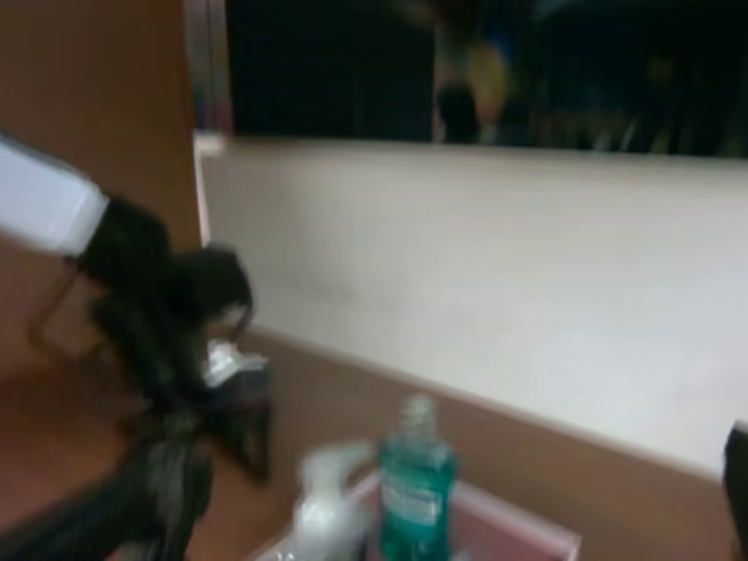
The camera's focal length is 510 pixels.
depth reading for the blue mouthwash bottle	44 centimetres
sideways alignment to the blue mouthwash bottle	2 centimetres left
